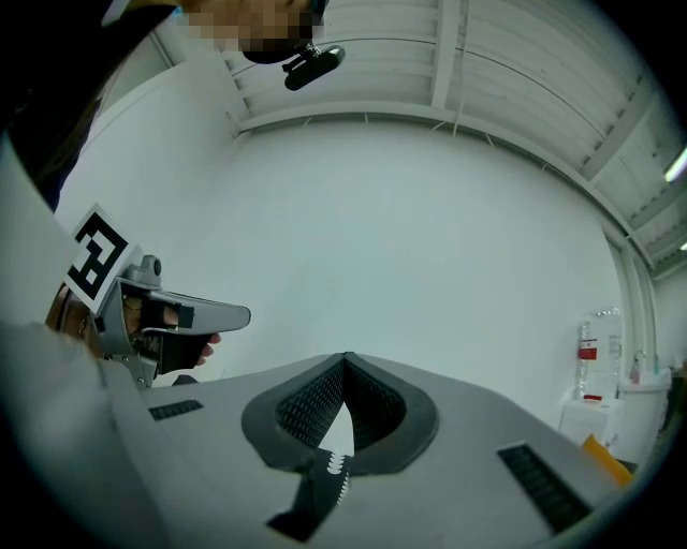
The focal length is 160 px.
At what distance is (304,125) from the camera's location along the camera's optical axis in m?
1.231

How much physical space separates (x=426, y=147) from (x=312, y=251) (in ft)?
3.668

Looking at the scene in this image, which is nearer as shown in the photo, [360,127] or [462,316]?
[462,316]

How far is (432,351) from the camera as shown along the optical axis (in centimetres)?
49.2

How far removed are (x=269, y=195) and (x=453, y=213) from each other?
1.009 m

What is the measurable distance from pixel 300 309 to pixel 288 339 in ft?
0.398

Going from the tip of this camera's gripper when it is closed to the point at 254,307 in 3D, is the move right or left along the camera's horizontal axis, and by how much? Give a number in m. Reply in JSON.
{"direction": "left", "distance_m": 0.365}

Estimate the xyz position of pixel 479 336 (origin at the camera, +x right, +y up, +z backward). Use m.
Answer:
(0.504, -0.235, -0.481)

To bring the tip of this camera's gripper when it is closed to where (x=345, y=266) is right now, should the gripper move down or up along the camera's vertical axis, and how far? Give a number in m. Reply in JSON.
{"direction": "up", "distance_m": 0.081}

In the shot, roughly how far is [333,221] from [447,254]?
525 millimetres

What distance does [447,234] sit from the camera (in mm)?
651

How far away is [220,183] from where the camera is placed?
39.95 inches

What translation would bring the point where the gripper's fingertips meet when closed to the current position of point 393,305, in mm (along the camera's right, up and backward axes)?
(186, -62, -463)

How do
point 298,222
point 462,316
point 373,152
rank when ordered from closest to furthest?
point 462,316 < point 298,222 < point 373,152

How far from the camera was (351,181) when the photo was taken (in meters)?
0.830

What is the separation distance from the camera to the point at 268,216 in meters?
0.801

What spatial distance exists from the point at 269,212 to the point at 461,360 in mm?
1093

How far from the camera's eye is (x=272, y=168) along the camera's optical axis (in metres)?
0.976

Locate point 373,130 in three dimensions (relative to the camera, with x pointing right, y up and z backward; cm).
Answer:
(23.7, 117.6, -106.9)

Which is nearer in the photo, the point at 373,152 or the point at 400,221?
the point at 400,221

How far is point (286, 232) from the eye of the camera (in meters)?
0.745

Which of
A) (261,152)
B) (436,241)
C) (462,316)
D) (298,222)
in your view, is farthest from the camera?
(261,152)

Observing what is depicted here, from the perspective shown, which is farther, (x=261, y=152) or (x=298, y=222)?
(x=261, y=152)

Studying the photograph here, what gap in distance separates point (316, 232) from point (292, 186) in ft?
1.314

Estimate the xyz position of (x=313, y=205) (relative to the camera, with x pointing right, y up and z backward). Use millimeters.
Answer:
(-154, 349, -790)

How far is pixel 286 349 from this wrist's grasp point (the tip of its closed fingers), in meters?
0.539

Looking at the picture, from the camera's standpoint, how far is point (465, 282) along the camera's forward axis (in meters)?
0.563
